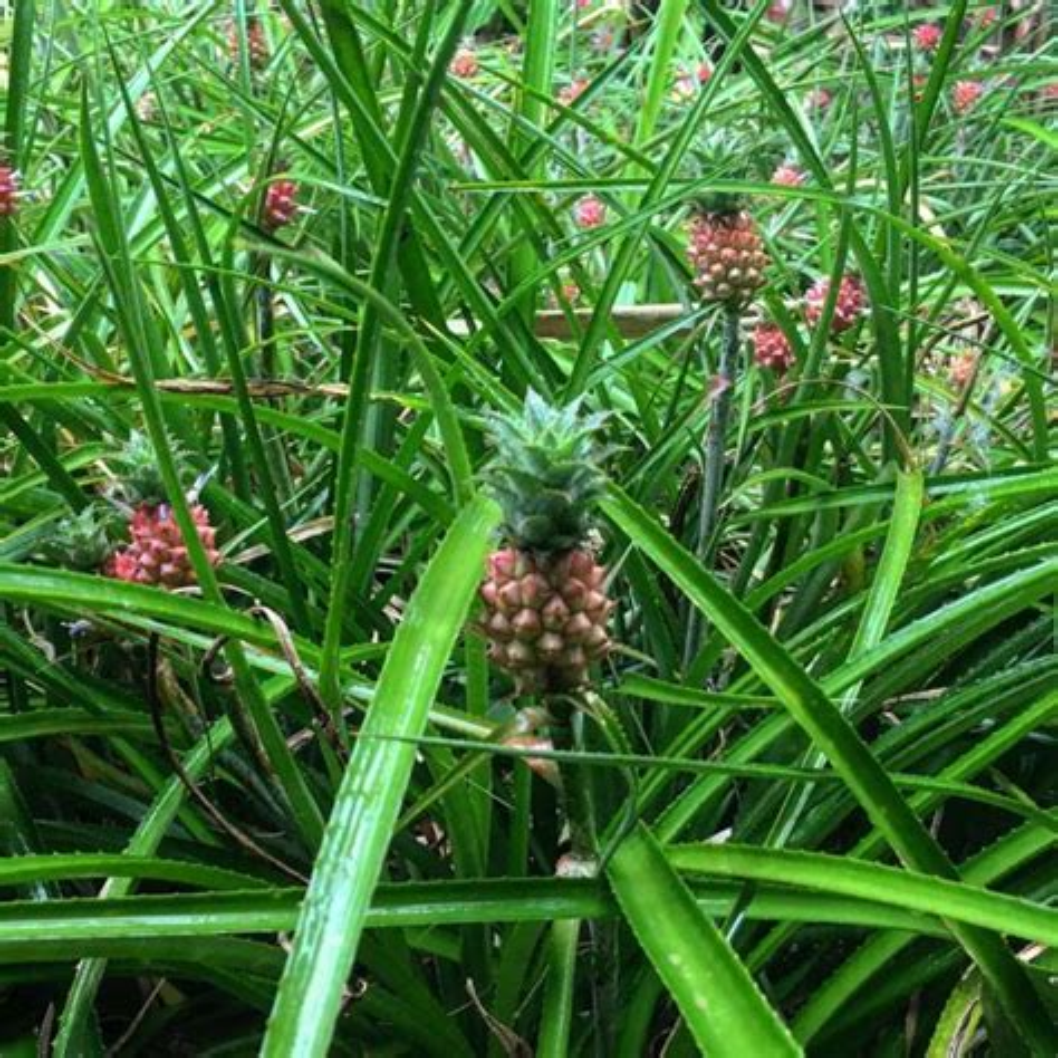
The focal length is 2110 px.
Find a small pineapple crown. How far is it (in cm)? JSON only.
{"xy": [547, 474], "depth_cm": 73.0}
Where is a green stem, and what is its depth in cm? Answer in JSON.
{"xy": [715, 460], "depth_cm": 105.0}
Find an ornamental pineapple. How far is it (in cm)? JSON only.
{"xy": [545, 550], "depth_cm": 73.7}
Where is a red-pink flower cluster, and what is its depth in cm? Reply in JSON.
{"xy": [161, 547], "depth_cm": 89.1}
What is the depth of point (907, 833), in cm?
78.8
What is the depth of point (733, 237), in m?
1.14
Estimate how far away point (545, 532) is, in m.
0.73
